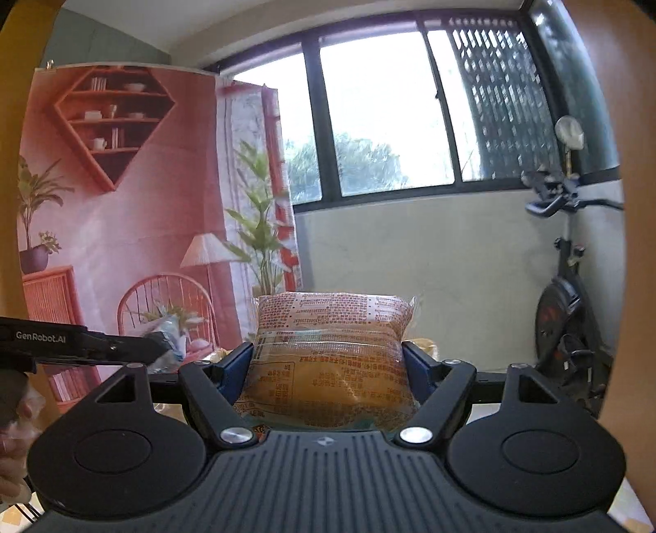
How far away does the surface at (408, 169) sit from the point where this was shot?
About 160.9 centimeters.
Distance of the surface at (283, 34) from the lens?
About 162.1 centimeters.
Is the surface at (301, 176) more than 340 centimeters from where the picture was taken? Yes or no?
No.
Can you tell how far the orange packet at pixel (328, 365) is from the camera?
About 11.6 centimeters.
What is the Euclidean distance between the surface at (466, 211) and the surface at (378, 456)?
About 156.9 centimeters.
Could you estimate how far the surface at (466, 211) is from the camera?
About 140.7 centimeters.
